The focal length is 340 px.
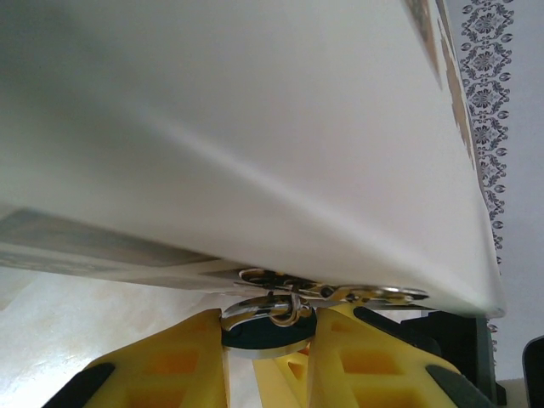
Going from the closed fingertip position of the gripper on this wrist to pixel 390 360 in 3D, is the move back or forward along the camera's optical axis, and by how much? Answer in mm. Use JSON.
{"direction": "back", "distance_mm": 26}

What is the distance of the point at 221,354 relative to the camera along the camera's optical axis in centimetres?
6.8

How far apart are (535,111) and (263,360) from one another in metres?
0.605

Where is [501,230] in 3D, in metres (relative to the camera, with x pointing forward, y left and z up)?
(0.547, -0.388, -0.040)

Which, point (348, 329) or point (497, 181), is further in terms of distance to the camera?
point (497, 181)

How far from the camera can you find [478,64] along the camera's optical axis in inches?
21.67

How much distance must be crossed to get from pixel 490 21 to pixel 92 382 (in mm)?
703

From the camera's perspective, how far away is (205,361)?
2.56 inches

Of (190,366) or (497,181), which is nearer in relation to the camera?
(190,366)

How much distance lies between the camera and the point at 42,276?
117 millimetres

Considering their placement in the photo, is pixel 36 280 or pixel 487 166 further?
pixel 487 166

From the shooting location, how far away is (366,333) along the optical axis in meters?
0.076

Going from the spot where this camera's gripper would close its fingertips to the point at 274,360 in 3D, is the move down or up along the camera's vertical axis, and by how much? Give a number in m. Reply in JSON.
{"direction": "down", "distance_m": 0.020}

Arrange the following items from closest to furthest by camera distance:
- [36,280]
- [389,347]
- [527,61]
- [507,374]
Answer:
[389,347]
[36,280]
[527,61]
[507,374]

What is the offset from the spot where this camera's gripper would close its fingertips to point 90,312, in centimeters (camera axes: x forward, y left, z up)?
(3.7, 7.0, -0.7)

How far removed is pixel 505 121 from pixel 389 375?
2.033 ft

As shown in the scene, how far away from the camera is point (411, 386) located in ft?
0.189

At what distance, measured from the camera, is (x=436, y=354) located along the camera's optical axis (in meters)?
0.131

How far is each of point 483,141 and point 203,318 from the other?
61.9 cm

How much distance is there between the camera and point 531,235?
1.716 feet

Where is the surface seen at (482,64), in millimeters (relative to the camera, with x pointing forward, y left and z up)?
(546, -357, 236)

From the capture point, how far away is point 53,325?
0.395ft

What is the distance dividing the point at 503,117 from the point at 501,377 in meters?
0.436

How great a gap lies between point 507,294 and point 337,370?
0.630m

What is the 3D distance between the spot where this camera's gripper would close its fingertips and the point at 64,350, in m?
0.084

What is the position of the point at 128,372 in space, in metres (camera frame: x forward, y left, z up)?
(0.060, 0.025, -0.030)

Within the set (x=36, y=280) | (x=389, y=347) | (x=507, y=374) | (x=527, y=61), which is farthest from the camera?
(x=507, y=374)
